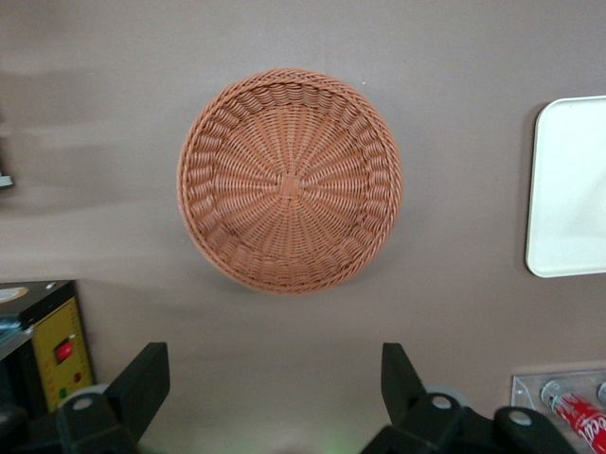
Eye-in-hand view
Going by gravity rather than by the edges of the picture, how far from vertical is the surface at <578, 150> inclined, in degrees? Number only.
90

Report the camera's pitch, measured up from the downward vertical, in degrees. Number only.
13

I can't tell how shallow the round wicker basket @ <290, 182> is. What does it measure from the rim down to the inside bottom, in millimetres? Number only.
45

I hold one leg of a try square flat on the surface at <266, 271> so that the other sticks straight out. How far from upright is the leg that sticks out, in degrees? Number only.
56

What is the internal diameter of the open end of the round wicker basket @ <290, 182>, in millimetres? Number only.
275

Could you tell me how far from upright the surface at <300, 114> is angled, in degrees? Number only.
87

